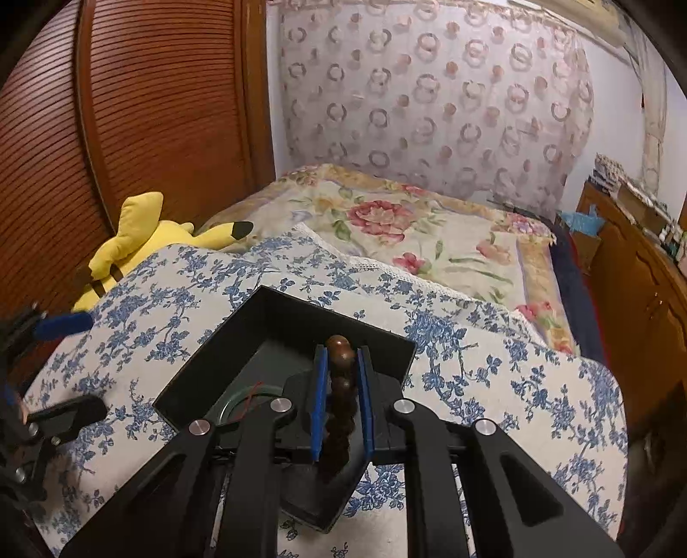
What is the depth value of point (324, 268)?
It's roughly 25.2 inches from the lens.
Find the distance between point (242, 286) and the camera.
Around 11.5 inches.
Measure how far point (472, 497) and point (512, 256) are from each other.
Looks like 38.3 inches.
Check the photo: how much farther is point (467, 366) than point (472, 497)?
Approximately 6.4 inches.
